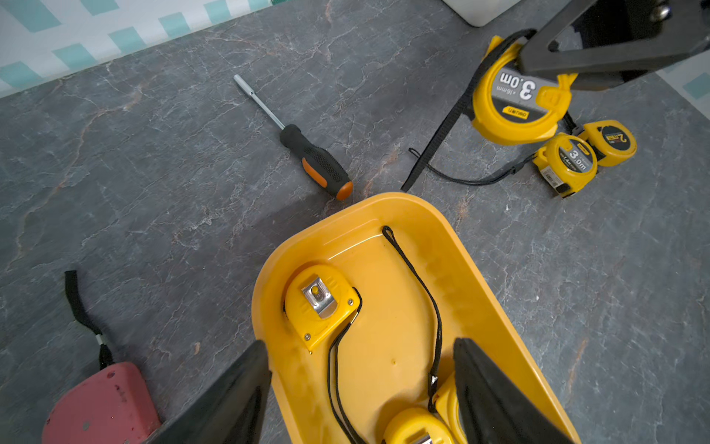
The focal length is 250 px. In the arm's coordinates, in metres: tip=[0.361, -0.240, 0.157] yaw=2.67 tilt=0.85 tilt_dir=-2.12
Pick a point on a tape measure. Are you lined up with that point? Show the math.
Tape measure: pixel (318, 303)
Going straight down, the gripper lands at: (344, 335)
Error right in the picture ≈ -0.023 m
Error up in the picture ≈ 0.024 m
Picture right, in the arm's axes = (cos(yaw), sin(yaw)) = (cos(2.67), sin(2.67)) = (-0.891, 0.454)
Picture up, in the arm's axes = (-sin(yaw), cos(yaw)) = (-0.454, -0.891)
Move = error right · picture right + error up · picture up = -0.023 · (-0.891, 0.454) + 0.024 · (-0.454, -0.891) = (0.010, -0.032) m
Target = tip + move = (0.361, -0.240) + (0.010, -0.032) = (0.371, -0.272) m
Distance to move = √(0.010² + (-0.032)²) = 0.034 m
Lined up (within 0.02 m)? 0.034 ≥ 0.02, so no
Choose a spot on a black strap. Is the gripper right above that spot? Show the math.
Black strap: pixel (105, 357)
Going straight down, the gripper lands at: (344, 335)
Error right in the picture ≈ -0.190 m
Error up in the picture ≈ -0.015 m
Picture right, in the arm's axes = (cos(yaw), sin(yaw)) = (cos(2.67), sin(2.67)) = (-0.891, 0.454)
Picture up, in the arm's axes = (-sin(yaw), cos(yaw)) = (-0.454, -0.891)
Move = error right · picture right + error up · picture up = -0.190 · (-0.891, 0.454) + (-0.015) · (-0.454, -0.891) = (0.176, -0.073) m
Target = tip + move = (0.361, -0.240) + (0.176, -0.073) = (0.537, -0.313) m
Distance to move = √(0.176² + (-0.073)²) = 0.191 m
Lined up (within 0.02 m)? 0.191 ≥ 0.02, so no
